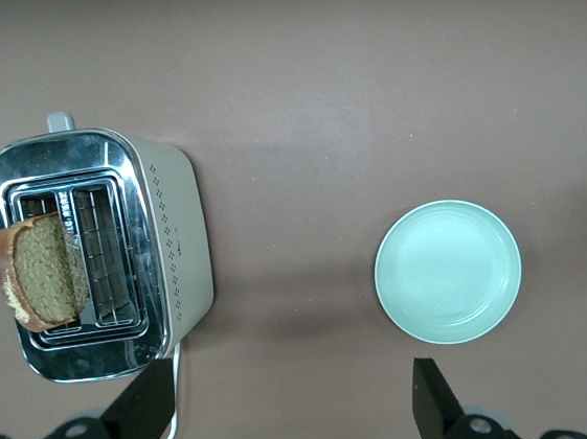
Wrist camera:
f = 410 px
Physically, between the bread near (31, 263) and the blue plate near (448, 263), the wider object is the blue plate.
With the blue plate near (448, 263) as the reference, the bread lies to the left in the picture.
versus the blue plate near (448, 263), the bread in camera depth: closer
